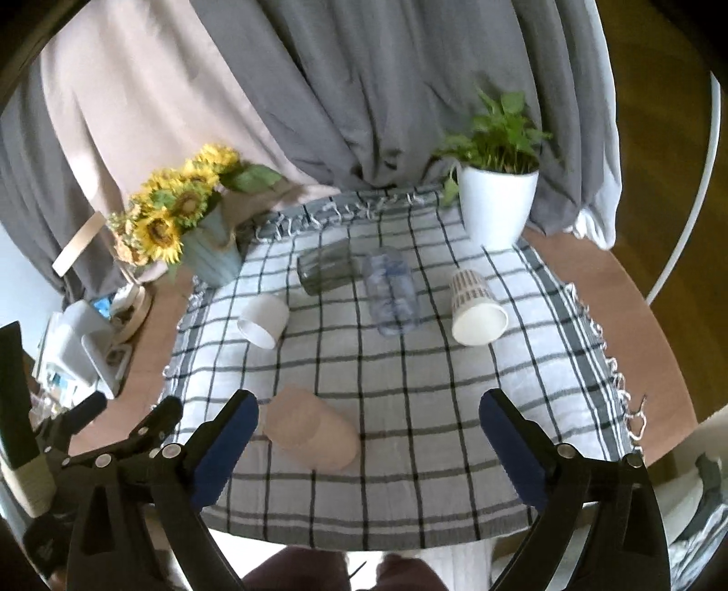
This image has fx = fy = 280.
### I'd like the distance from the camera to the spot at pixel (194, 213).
34.7 cm.

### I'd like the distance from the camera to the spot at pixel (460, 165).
37.1 cm.

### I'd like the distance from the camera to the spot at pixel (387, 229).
54.7 cm.

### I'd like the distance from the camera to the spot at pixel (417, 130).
42.2 cm.

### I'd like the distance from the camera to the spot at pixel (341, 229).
57.2 cm.

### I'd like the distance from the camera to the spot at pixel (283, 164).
55.7 cm.

